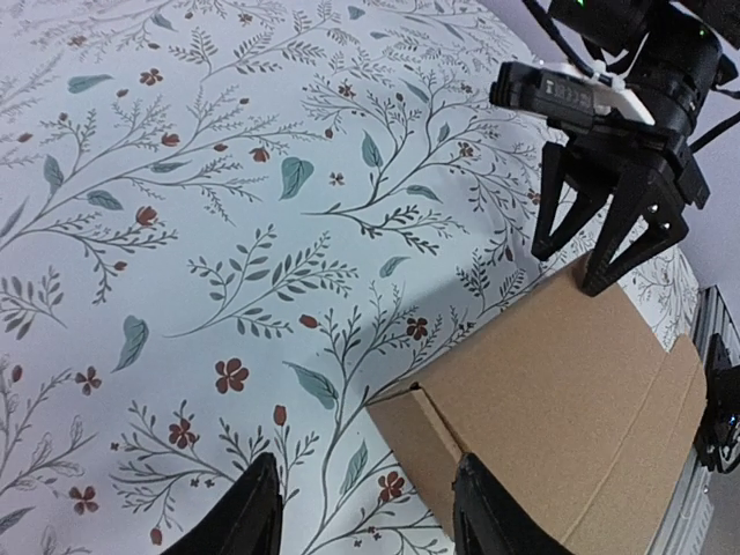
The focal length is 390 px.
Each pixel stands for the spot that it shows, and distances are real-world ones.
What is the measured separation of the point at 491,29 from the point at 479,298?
0.412 m

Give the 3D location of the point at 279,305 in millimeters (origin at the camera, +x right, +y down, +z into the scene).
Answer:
(-44, 18, 194)

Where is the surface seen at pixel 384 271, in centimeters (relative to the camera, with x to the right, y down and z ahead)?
(1.0, 0.0, 22.6)

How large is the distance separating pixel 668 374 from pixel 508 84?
21.7 centimetres

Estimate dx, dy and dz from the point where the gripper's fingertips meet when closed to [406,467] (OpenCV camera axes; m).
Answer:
(0.019, 0.046, 0.087)

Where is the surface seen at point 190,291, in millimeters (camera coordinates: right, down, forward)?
(-86, 10, 178)

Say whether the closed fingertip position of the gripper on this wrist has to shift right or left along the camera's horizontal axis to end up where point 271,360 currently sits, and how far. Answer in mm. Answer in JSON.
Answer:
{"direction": "left", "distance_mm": 46}

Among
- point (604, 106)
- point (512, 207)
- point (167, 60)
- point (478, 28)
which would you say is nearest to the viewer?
point (604, 106)

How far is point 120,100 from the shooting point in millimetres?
200

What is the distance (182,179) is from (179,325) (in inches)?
3.24

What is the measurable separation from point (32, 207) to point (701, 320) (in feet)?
2.265

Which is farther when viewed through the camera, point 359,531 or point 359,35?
point 359,35

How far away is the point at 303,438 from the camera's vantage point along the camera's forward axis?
0.172m

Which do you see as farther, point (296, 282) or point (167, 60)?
point (167, 60)

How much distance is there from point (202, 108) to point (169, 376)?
164 mm

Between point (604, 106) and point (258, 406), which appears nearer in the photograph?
point (258, 406)

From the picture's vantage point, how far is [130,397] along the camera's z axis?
0.486 feet

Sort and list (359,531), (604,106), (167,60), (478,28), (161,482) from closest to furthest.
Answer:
(161,482) → (359,531) → (604,106) → (167,60) → (478,28)

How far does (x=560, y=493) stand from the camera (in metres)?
0.144

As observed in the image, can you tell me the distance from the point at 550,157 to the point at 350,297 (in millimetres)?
159

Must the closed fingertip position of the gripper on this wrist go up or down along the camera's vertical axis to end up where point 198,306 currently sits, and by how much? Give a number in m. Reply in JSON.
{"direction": "up", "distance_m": 0.035}

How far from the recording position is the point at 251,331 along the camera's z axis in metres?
0.183

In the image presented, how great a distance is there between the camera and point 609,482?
0.154 m

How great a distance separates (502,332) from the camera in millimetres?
173

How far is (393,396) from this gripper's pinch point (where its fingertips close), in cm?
7.0

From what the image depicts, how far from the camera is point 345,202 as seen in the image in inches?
9.21

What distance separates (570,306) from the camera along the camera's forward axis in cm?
19.8
